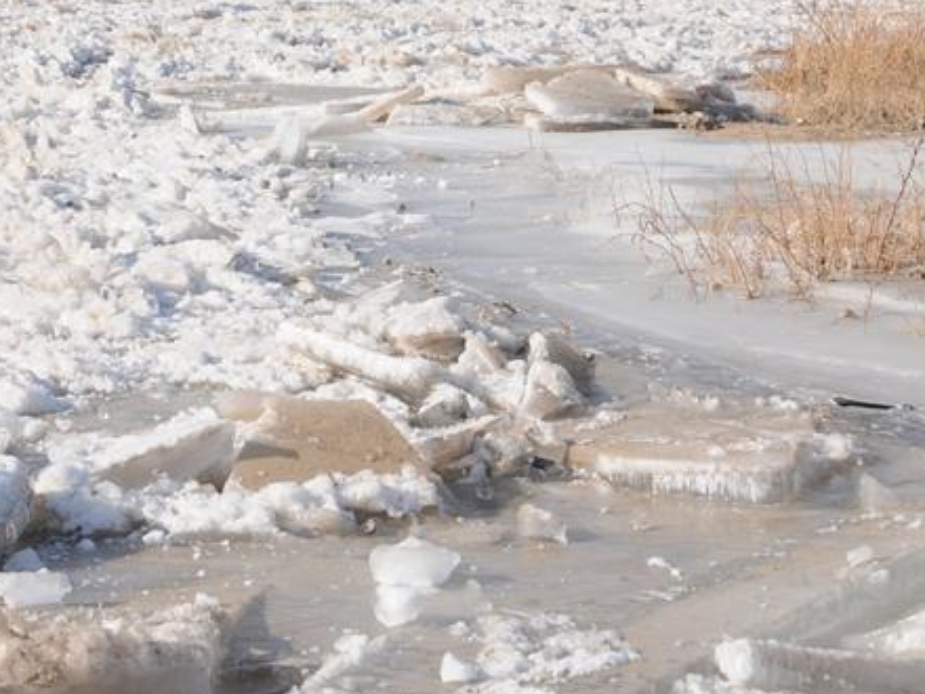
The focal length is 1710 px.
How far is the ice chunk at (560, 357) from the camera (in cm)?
453.1
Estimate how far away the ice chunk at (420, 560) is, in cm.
314.6
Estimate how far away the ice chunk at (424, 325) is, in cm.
471.5
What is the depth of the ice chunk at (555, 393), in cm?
423.4
